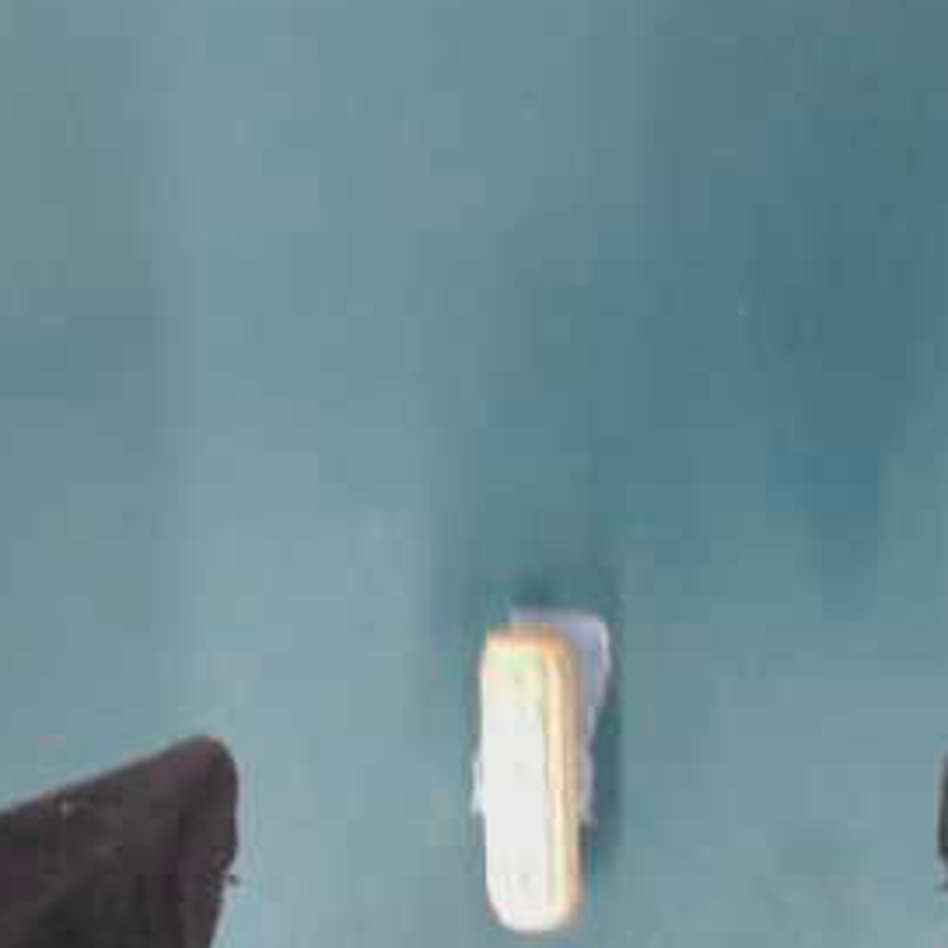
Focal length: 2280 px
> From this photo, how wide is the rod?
1.0 centimetres.
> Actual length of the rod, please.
2.7 centimetres.
